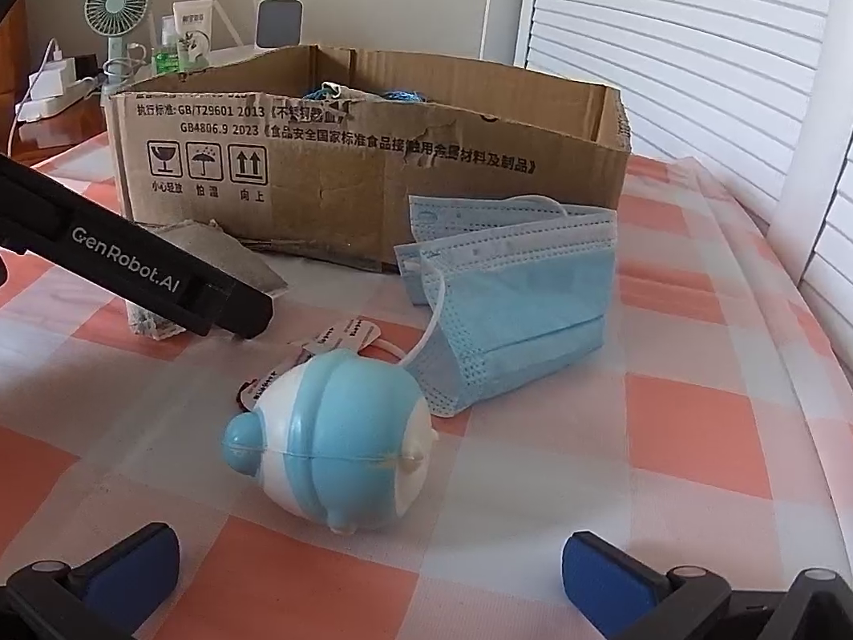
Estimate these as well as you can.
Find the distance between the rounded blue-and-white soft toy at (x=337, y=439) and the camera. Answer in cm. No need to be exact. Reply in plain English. About 13 centimeters from the camera.
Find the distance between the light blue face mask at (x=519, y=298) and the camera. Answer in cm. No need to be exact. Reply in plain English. About 21 centimeters from the camera.
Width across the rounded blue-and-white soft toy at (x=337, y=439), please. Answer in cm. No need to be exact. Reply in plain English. About 4 centimeters across.
